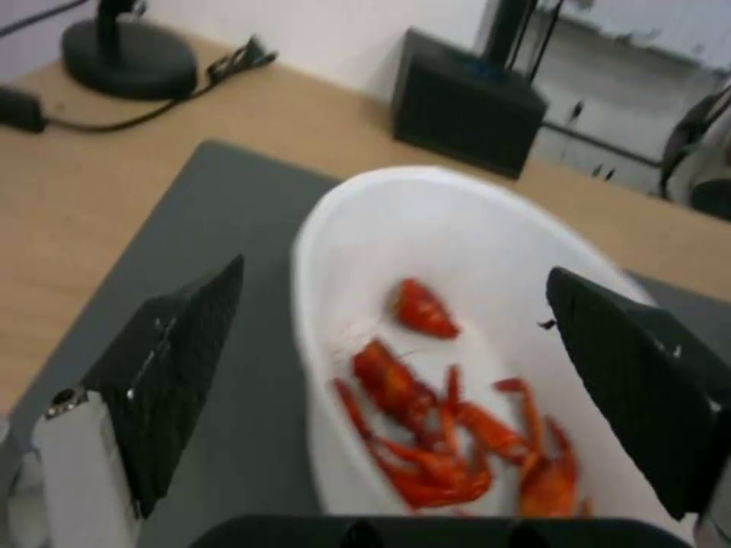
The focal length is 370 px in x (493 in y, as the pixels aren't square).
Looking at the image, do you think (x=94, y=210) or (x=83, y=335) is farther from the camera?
(x=94, y=210)

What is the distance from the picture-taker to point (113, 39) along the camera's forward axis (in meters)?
0.46

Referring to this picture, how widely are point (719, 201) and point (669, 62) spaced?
1.41 m

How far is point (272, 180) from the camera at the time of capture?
407 mm

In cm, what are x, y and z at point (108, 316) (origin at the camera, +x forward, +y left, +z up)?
(25.6, 18.0, -2.1)

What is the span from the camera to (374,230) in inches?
10.57

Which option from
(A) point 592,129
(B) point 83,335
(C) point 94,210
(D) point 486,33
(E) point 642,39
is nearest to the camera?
(B) point 83,335

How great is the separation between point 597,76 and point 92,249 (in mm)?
3269

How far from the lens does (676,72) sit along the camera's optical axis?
264.4cm

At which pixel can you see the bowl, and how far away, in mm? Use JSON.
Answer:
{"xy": [458, 229], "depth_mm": 290}

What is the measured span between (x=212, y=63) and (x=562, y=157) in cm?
304.2

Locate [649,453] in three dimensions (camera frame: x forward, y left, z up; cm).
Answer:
(8.1, -6.3, -2.9)

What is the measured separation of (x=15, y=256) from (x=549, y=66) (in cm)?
311.4

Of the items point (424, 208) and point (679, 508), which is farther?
point (424, 208)

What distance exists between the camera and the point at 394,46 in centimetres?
60.8

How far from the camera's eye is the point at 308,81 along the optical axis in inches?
24.52

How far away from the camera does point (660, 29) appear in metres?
2.38

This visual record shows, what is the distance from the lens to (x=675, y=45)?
95.40 inches
